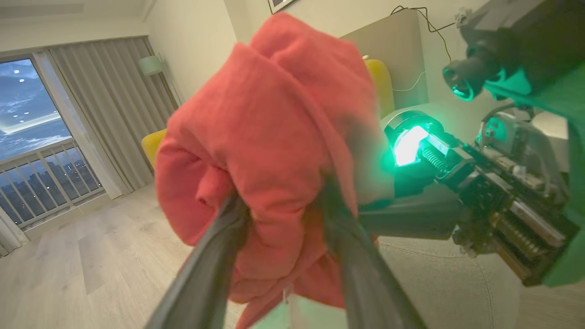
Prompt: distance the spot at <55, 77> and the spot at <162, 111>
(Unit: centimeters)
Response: 127.0 cm

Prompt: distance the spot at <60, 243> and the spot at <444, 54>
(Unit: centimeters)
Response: 349.7 cm

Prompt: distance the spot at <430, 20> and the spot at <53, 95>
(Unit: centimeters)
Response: 406.5 cm

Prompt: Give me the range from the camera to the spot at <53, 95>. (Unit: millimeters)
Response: 2652 mm

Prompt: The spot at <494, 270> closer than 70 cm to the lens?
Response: yes

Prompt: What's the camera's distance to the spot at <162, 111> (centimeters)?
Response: 345.2 cm

